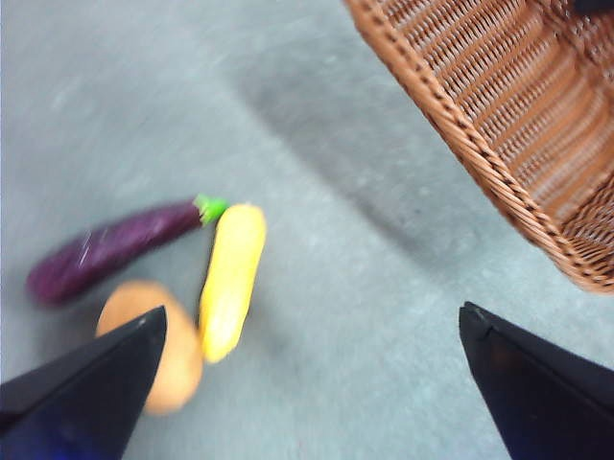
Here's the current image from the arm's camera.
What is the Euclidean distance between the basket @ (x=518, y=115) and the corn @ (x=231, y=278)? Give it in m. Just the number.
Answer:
0.271
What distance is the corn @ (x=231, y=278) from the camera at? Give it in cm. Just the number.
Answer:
35.1
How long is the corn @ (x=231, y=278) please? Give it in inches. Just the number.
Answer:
5.5
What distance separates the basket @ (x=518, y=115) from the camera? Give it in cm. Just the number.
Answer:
36.1
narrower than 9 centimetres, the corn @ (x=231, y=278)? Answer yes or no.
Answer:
yes
